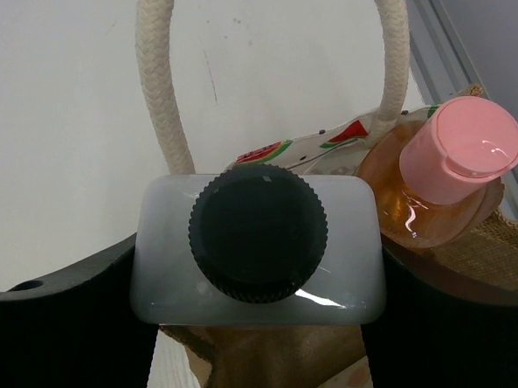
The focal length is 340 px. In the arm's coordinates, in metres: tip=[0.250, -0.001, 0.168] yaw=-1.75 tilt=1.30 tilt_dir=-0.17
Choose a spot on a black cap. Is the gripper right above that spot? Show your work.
Black cap: at (258, 223)
Where the gripper would land: (262, 221)
Offset right in the picture ≈ 0.001 m
Offset up in the picture ≈ -0.017 m
Picture right, in the arm's axes = (cos(yaw), sin(yaw)) = (cos(-1.75), sin(-1.75)) = (-0.178, -0.984)
Picture up, in the arm's axes = (-sin(yaw), cos(yaw)) = (0.984, -0.178)
Move = offset right × picture right + offset up × picture up = 0.001 × (-0.178, -0.984) + (-0.017) × (0.984, -0.178) = (-0.017, 0.002) m
Target = tip + move = (0.250, -0.001) + (-0.017, 0.002) = (0.233, 0.001) m
Distance to move = √((-0.017)² + 0.002²) = 0.017 m
Lined up (within 0.02 m)? 0.017 < 0.02, so yes
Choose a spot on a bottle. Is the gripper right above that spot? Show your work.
Bottle: at (429, 171)
Where the gripper would land: (262, 221)
Offset right in the picture ≈ 0.056 m
Offset up in the picture ≈ 0.003 m
Picture right, in the arm's axes = (cos(yaw), sin(yaw)) = (cos(-1.75), sin(-1.75)) = (-0.178, -0.984)
Picture up, in the arm's axes = (-sin(yaw), cos(yaw)) = (0.984, -0.178)
Move = offset right × picture right + offset up × picture up = 0.056 × (-0.178, -0.984) + 0.003 × (0.984, -0.178) = (-0.007, -0.056) m
Target = tip + move = (0.250, -0.001) + (-0.007, -0.056) = (0.243, -0.057) m
Distance to move = √((-0.007)² + (-0.056)²) = 0.056 m
Lined up (within 0.02 m)? 0.056 ≥ 0.02, so no
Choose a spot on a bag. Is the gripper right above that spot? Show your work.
Bag: at (497, 253)
Where the gripper would land: (262, 221)
Offset right in the picture ≈ 0.121 m
Offset up in the picture ≈ -0.008 m
Picture right, in the arm's axes = (cos(yaw), sin(yaw)) = (cos(-1.75), sin(-1.75)) = (-0.178, -0.984)
Picture up, in the arm's axes = (-sin(yaw), cos(yaw)) = (0.984, -0.178)
Move = offset right × picture right + offset up × picture up = 0.121 × (-0.178, -0.984) + (-0.008) × (0.984, -0.178) = (-0.029, -0.118) m
Target = tip + move = (0.250, -0.001) + (-0.029, -0.118) = (0.221, -0.119) m
Distance to move = √((-0.029)² + (-0.118)²) = 0.122 m
Lined up (within 0.02 m)? 0.122 ≥ 0.02, so no
